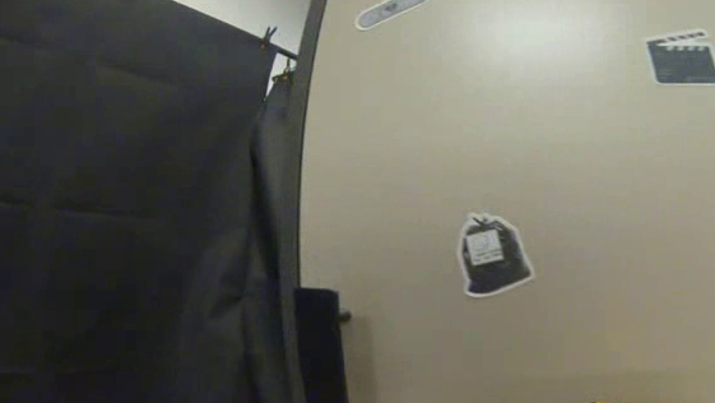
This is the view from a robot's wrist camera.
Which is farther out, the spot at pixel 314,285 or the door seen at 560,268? the spot at pixel 314,285
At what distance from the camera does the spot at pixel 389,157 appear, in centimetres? 27.6 cm
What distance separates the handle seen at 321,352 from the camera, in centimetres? 23.0 cm
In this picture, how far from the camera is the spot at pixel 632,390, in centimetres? 17.4 cm
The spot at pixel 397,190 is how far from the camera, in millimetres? 269 mm
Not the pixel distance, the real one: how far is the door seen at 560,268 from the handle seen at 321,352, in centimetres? 15.4 cm
